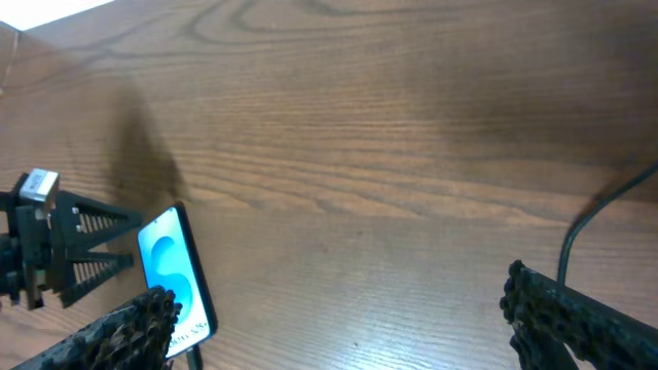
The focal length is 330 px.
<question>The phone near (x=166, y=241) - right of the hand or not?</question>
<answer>no</answer>
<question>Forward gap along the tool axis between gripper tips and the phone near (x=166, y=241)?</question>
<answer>25.4 centimetres</answer>
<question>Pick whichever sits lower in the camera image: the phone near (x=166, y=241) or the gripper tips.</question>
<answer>the gripper tips</answer>
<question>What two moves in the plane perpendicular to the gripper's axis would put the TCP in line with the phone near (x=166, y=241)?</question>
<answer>18.9 centimetres to the left and 15.2 centimetres down</answer>
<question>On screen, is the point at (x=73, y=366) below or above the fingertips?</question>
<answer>below</answer>
